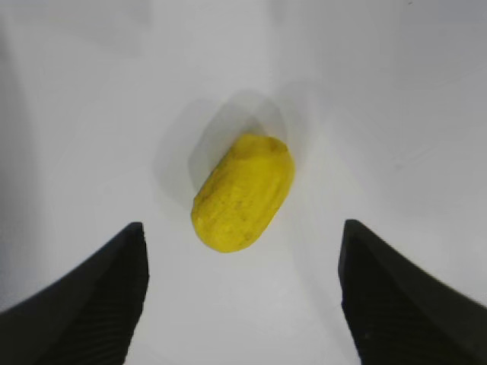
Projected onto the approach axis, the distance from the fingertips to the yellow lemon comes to 6.9 cm.
